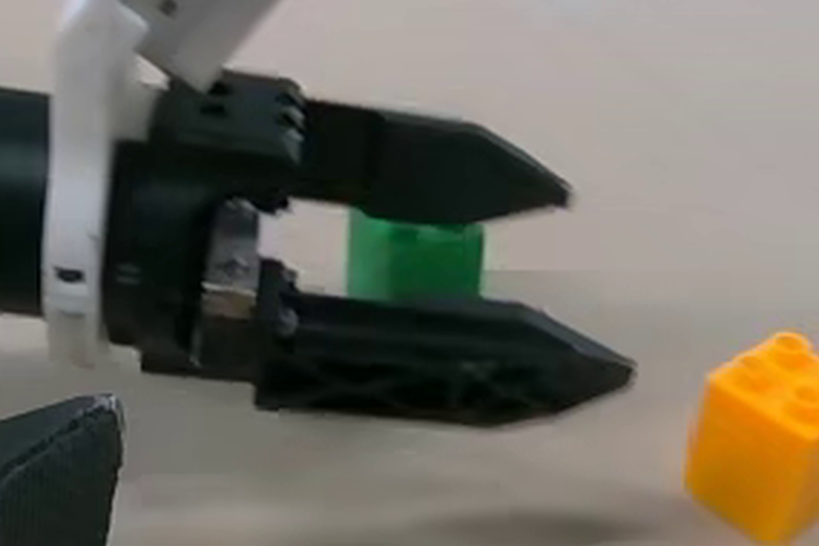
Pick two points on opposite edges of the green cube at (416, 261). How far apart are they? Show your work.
Physical span ≈ 3.7 cm
Opposite edges: (349, 255), (480, 267)
Span in the image = √((480 − 349)² + (267 − 255)²) = 132 px
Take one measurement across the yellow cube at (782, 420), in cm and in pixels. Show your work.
Physical span ≈ 4.6 cm
Opposite edges: (733, 520), (817, 353)
Span in the image = √((817 − 733)² + (520 − 353)²) = 187 px
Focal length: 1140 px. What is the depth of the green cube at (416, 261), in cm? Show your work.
Distance from the camera = focal length × physical span ÷ span in the image = 1140 × 3.7 ÷ 132 = 32.0 cm
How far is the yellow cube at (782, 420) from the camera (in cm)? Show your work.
Distance from the camera = focal length × physical span ÷ span in the image = 1140 × 4.6 ÷ 187 = 28.0 cm
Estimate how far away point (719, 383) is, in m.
0.272
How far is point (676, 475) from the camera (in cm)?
30.2
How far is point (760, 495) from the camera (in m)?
0.277
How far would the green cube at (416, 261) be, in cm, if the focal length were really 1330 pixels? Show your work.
Distance from the camera = focal length × physical span ÷ span in the image = 1330 × 3.7 ÷ 132 = 37.3 cm
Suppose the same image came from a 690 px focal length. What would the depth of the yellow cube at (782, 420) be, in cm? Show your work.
Distance from the camera = focal length × physical span ÷ span in the image = 690 × 4.6 ÷ 187 = 17.0 cm
